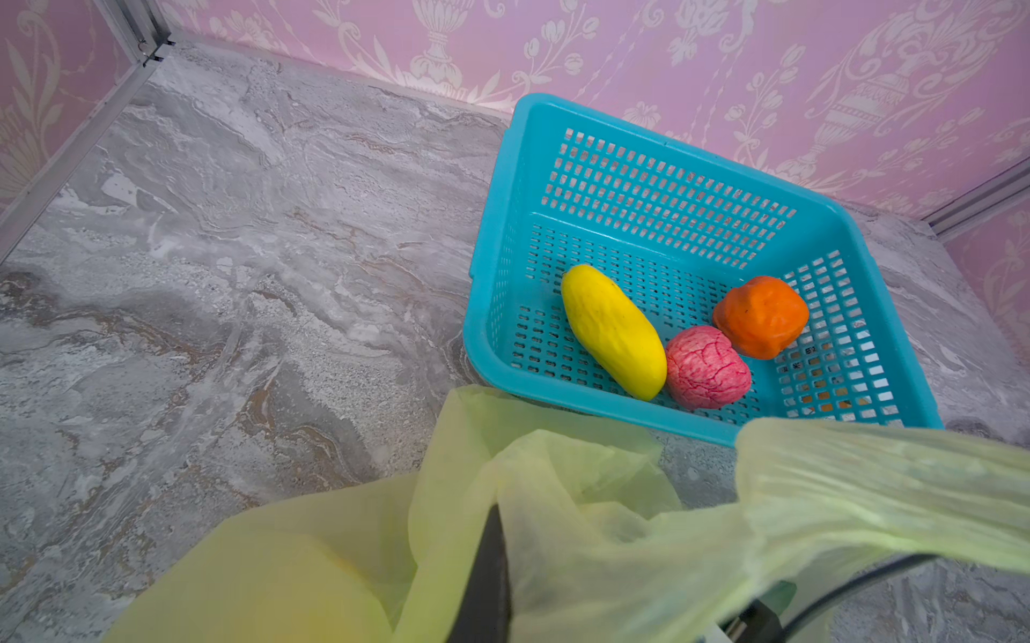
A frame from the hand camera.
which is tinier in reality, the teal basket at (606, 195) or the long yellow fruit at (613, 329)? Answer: The long yellow fruit
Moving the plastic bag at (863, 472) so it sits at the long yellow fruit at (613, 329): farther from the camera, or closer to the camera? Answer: Farther
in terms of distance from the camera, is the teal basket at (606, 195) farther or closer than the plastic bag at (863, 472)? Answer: Farther
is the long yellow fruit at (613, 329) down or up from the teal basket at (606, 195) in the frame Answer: Down
